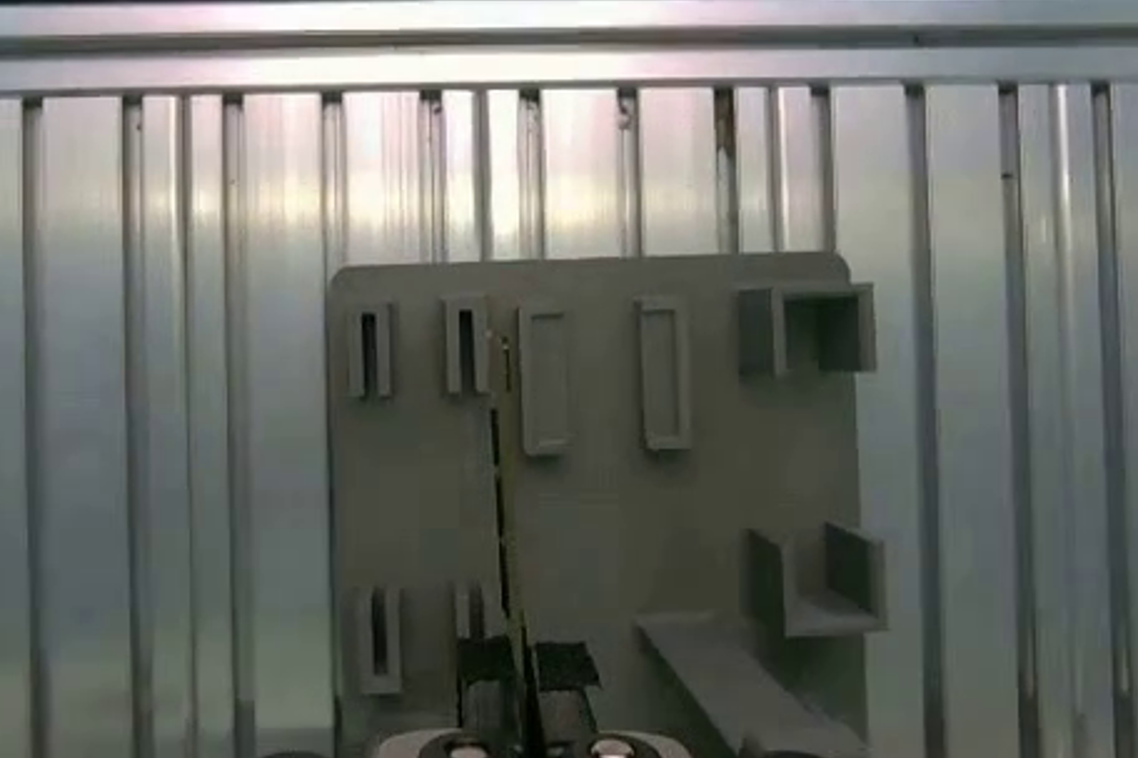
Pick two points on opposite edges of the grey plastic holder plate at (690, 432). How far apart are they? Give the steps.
Actual size ≈ 20.6 cm
Opposite edges: (336, 521), (857, 503)
Apparent size = √((857 − 336)² + (521 − 503)²) = 521 px
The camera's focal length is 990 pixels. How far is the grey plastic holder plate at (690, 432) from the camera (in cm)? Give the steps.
Depth = focal length × actual size / apparent size = 990 × 20.6 / 521 = 39.1 cm
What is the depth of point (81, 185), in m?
0.393
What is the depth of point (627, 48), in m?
0.403
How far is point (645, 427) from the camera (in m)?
0.379
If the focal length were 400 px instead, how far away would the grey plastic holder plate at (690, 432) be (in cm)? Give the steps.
Depth = focal length × actual size / apparent size = 400 × 20.6 / 521 = 15.8 cm
